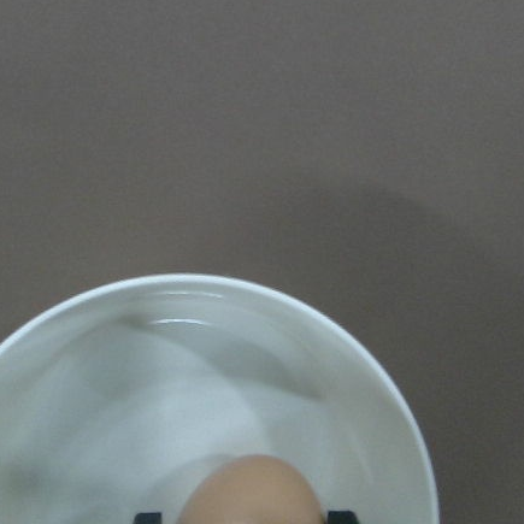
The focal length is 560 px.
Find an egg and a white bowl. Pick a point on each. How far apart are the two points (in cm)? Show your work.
Egg: at (257, 488), depth: about 15.6 cm
White bowl: at (149, 380), depth: about 17.4 cm
Gap across the image: about 4.1 cm
Depth gap = 17.4 - 15.6 = 1.8 cm
Total distance = sqrt(gap across the image^2 + depth gap^2) = sqrt(4.1^2 + 1.8^2) = 4.5 cm
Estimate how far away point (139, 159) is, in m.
0.176
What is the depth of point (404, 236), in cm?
18.3
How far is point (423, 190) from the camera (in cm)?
18.4
